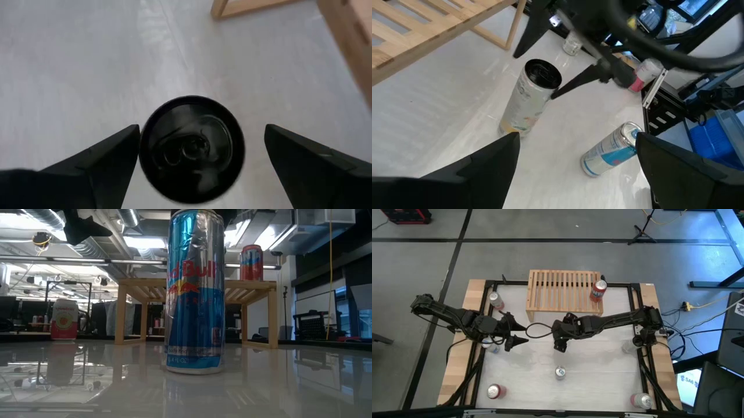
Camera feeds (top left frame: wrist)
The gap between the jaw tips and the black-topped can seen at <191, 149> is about 11 mm.
